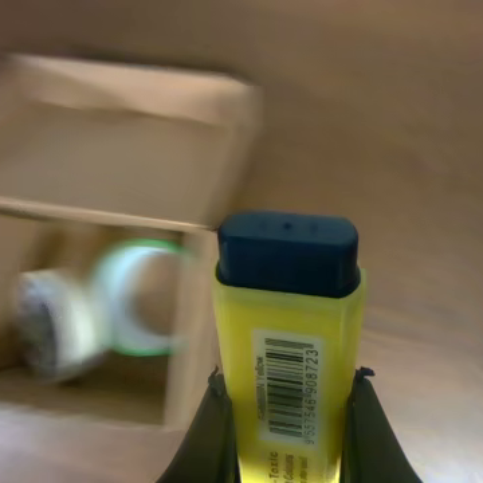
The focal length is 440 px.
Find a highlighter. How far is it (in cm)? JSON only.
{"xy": [289, 287], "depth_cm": 6.8}
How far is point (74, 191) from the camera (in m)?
0.30
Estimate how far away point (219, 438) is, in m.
0.07
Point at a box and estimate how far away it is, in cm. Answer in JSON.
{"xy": [91, 148], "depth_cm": 33.4}
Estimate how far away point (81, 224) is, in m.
0.39
